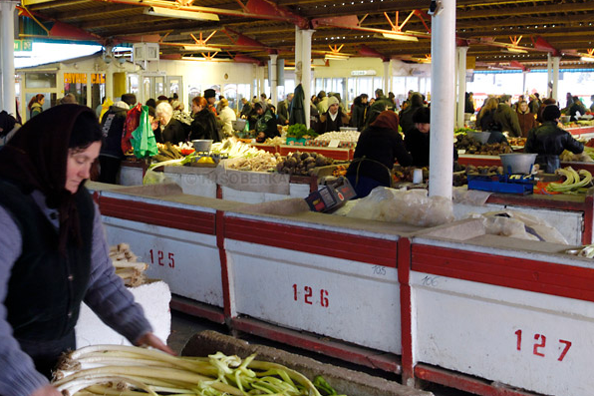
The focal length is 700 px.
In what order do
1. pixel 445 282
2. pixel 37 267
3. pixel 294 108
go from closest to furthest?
1. pixel 37 267
2. pixel 445 282
3. pixel 294 108

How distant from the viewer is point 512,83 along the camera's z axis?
4876cm

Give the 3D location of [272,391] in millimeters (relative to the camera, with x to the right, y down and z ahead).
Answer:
(-80, 615, 2250)

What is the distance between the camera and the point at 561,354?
160 inches

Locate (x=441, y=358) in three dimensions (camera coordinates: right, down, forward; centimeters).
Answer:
(90, 101, 454)

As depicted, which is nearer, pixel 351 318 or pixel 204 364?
pixel 204 364

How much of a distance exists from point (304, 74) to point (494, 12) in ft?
18.8

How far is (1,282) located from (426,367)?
10.7ft

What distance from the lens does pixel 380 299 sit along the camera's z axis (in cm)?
472

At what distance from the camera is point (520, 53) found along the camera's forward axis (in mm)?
32151

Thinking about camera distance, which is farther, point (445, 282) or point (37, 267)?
point (445, 282)

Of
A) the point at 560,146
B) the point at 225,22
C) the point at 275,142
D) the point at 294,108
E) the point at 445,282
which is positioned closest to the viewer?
the point at 445,282

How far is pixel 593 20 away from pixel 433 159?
50.0 feet

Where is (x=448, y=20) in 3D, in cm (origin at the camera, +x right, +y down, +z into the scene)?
(146, -171, 685)

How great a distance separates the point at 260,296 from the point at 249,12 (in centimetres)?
1091

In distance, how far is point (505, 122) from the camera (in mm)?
14099

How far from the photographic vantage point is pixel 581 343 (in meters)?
3.99

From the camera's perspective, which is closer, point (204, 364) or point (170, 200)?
point (204, 364)

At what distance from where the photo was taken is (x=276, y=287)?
207 inches

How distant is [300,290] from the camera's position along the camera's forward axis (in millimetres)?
5112

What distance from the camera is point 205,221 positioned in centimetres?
555

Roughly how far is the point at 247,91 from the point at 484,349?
1278 inches

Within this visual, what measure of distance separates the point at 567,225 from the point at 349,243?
271cm
